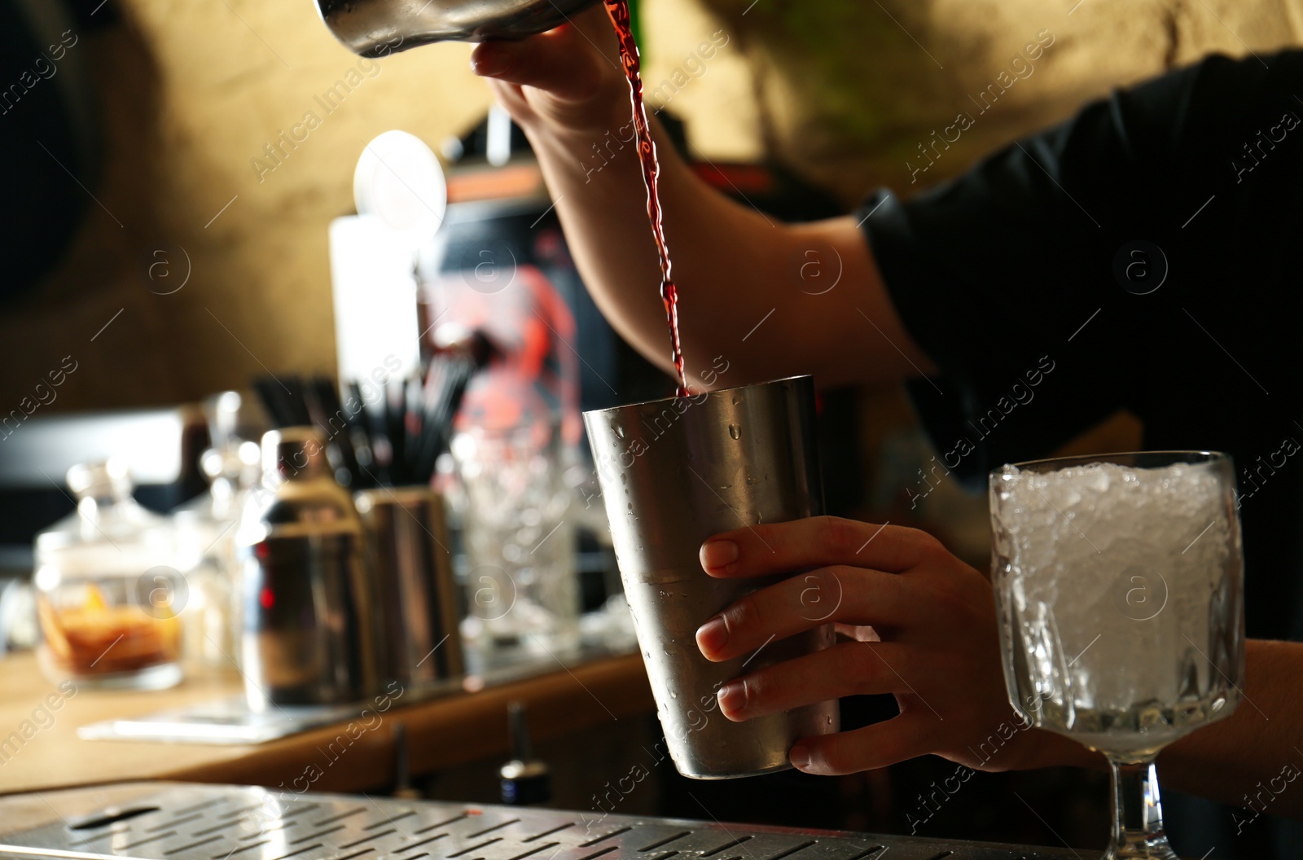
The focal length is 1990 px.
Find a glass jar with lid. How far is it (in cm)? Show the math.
Position in the image: (110, 588)
Endpoints: (97, 462), (117, 687)
Apparent span = √((117 - 97)² + (687 - 462)²) = 226 px
True span ≈ 16.0 cm
Distance = focal length · true span / apparent span = 1990 · 16.0 / 226 = 140.9 cm
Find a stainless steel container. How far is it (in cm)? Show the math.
Position in the image: (666, 533)
Endpoints: (697, 397), (721, 775)
Apparent span = √((721 - 697)² + (775 - 397)²) = 379 px
True span ≈ 16.7 cm
Distance = focal length · true span / apparent span = 1990 · 16.7 / 379 = 87.7 cm
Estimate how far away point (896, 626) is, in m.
0.895
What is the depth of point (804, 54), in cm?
188.3
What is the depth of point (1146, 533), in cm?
79.0
